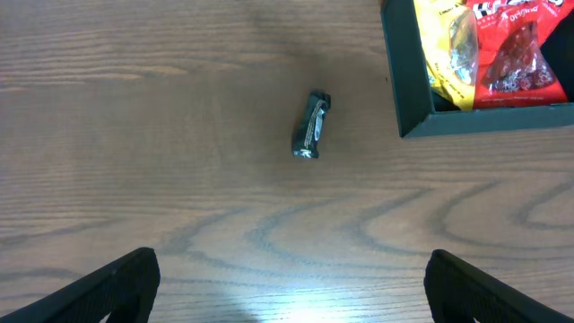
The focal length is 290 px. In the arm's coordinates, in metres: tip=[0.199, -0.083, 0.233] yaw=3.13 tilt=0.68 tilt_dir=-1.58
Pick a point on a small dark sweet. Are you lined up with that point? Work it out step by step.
Small dark sweet: pixel (306, 138)
Spot straight below the gripper: (289, 239)
Offset right in the image ≈ 0.019 m
Offset up in the image ≈ 0.112 m
Image right, in the arm's axes = (cos(yaw), sin(yaw)) = (cos(3.13), sin(3.13)) = (-1.000, 0.012)
Image up, in the arm's axes = (-sin(yaw), cos(yaw)) = (-0.012, -1.000)
Move = offset right × image right + offset up × image up = 0.019 × (-1.000, 0.012) + 0.112 × (-0.012, -1.000) = (-0.020, -0.112) m
Goal = tip + move = (0.199, -0.083) + (-0.020, -0.112) = (0.179, -0.195) m
Length of the move = √((-0.020)² + (-0.112)²) = 0.114 m
Lined up (within 0.02 m)? 0.114 ≥ 0.02, so no
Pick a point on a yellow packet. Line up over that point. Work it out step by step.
Yellow packet: pixel (447, 21)
Spot straight below the gripper: (289, 239)
Offset right in the image ≈ 0.170 m
Offset up in the image ≈ 0.232 m
Image right, in the arm's axes = (cos(yaw), sin(yaw)) = (cos(3.13), sin(3.13)) = (-1.000, 0.012)
Image up, in the arm's axes = (-sin(yaw), cos(yaw)) = (-0.012, -1.000)
Move = offset right × image right + offset up × image up = 0.170 × (-1.000, 0.012) + 0.232 × (-0.012, -1.000) = (-0.173, -0.230) m
Goal = tip + move = (0.199, -0.083) + (-0.173, -0.230) = (0.026, -0.313) m
Length of the move = √((-0.173)² + (-0.230)²) = 0.288 m
Lined up already (within 0.02 m)? 0.288 ≥ 0.02, so no
